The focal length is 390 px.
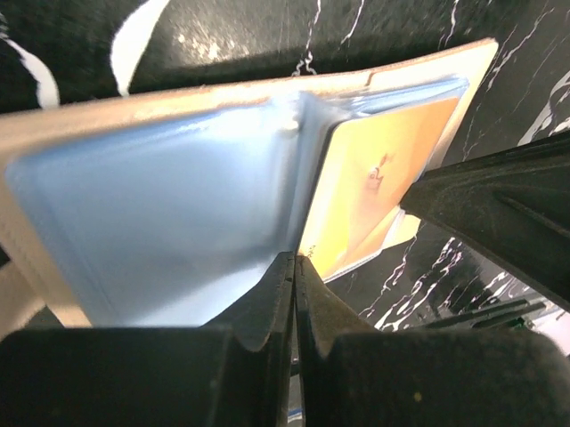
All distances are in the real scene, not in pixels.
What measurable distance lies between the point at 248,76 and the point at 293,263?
6.3 cm

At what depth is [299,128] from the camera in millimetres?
114

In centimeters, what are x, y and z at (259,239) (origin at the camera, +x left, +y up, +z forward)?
(0.9, -0.9, 13.7)

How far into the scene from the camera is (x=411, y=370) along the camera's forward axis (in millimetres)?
31

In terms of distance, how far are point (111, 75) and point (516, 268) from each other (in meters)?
0.150

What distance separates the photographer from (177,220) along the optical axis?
0.112m

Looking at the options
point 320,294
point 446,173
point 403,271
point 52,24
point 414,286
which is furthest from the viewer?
point 414,286

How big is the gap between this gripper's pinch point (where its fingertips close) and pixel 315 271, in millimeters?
27

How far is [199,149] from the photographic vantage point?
0.101 meters

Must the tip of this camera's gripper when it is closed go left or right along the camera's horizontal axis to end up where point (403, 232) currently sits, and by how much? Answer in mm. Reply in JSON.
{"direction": "right", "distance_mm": 57}

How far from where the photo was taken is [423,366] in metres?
0.031

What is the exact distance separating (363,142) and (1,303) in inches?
4.46

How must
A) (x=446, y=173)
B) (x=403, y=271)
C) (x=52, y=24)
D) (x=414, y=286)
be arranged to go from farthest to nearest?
(x=414, y=286), (x=403, y=271), (x=446, y=173), (x=52, y=24)

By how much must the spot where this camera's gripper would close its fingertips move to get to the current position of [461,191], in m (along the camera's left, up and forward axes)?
(-0.067, 0.028, 0.000)

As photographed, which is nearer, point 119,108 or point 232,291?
point 119,108

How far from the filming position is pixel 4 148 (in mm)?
80

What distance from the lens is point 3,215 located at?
88mm

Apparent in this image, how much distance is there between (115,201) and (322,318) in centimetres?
5.8

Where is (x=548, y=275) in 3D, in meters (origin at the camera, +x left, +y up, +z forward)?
(-0.101, -0.024, 0.142)

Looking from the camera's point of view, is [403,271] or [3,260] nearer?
[3,260]

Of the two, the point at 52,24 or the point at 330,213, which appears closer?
the point at 52,24

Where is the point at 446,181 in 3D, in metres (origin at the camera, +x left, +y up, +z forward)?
(-0.064, 0.013, 0.150)

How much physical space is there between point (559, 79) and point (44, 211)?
21.1 cm

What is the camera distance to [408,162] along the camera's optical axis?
0.147m

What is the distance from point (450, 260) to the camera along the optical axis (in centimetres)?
25.8

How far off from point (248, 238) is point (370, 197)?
0.166ft

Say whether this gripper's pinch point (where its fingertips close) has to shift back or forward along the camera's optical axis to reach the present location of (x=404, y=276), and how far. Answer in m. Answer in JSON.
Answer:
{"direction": "forward", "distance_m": 0.091}
